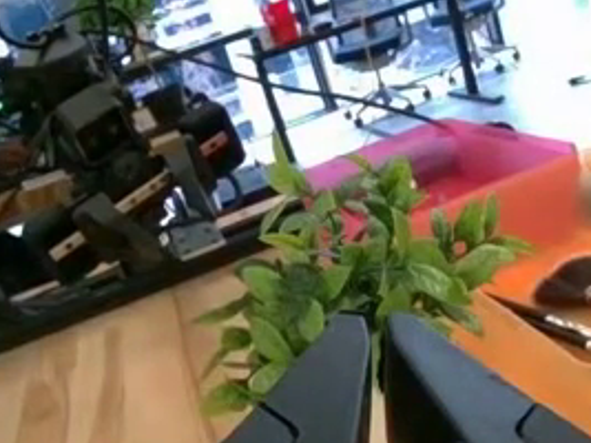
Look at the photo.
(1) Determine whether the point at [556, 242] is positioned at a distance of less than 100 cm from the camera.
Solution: yep
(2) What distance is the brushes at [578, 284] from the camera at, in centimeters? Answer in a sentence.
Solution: The distance from the camera to the brushes at [578, 284] is 47.0 cm.
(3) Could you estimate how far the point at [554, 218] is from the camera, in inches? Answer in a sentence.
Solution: From the viewpoint of this photo, the point at [554, 218] is 21.4 in away.
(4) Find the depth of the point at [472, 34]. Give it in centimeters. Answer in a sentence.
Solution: The point at [472, 34] sits 460.6 cm from the camera.
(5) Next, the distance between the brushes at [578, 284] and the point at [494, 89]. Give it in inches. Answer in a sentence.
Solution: The vector from the brushes at [578, 284] to the point at [494, 89] has a length of 179.1 in.
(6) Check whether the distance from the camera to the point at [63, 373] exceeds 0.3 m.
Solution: yep
